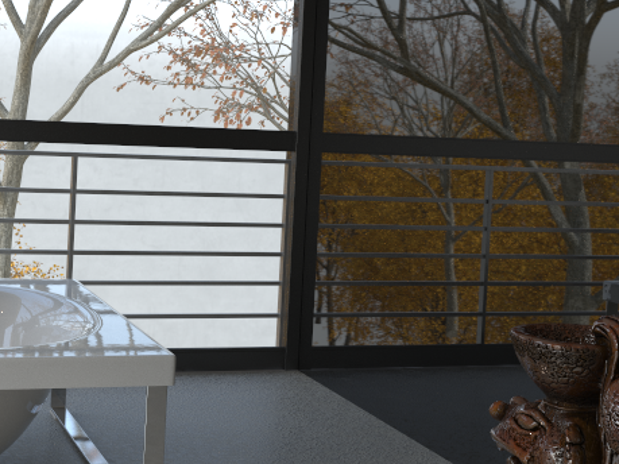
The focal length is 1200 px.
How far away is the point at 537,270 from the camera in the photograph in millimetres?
3790

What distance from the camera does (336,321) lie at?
16.9ft

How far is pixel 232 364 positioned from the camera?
5.42 m

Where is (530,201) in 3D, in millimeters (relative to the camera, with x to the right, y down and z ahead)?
(681, -99, 3817)

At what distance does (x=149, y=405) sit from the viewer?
3268mm

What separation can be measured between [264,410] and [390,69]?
142 cm

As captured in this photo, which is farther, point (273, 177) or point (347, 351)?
point (273, 177)

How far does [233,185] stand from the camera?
725cm

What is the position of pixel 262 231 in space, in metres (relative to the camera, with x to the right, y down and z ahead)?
(-0.29, -0.01, 7.39)

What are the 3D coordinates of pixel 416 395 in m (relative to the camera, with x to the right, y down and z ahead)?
(0.38, 0.59, 4.50)

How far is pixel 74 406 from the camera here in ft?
15.1

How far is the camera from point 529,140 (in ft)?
12.5

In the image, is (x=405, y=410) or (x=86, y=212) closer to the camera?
(x=405, y=410)

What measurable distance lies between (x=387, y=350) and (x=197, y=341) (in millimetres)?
2644

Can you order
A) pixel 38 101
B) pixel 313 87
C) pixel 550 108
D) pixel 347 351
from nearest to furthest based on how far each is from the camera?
pixel 550 108 < pixel 347 351 < pixel 313 87 < pixel 38 101

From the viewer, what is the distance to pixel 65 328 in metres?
3.79

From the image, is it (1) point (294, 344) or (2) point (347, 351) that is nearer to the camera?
(2) point (347, 351)

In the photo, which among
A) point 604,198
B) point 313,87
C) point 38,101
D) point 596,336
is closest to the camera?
point 596,336

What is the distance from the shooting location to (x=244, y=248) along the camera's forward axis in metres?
7.37

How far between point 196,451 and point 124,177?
2984 millimetres

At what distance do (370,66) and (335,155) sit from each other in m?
0.48

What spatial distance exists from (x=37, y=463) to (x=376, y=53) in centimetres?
207

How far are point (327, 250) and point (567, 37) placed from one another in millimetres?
1863
